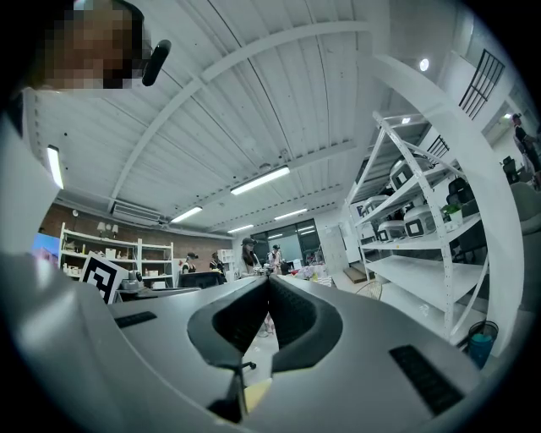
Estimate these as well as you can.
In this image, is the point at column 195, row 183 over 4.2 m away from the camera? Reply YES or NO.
NO
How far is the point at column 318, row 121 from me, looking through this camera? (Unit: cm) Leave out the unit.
164.8
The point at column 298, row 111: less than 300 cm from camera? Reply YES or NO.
YES
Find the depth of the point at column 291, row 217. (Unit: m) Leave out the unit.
4.914
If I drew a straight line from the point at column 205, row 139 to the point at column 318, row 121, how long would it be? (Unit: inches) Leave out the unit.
68.1
